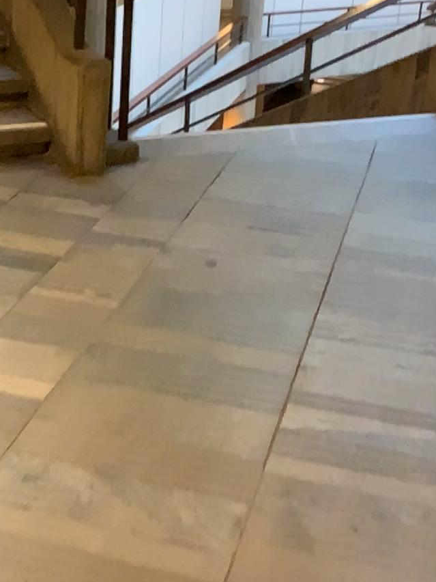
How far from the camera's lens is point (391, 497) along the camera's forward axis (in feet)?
8.66

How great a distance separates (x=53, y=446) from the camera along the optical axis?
2700 millimetres

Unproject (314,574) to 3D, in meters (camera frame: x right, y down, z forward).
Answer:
(0.20, 0.58, 2.35)

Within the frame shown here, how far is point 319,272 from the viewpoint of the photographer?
3.88m

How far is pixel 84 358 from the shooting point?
313 cm

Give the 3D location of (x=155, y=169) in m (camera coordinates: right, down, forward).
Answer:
(-0.27, -0.52, 4.70)

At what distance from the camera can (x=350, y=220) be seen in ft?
14.3

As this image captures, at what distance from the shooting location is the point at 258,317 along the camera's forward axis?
3488 millimetres

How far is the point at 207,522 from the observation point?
2.48 meters

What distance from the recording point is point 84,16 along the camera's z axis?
15.0 ft

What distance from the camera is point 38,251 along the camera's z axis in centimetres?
382
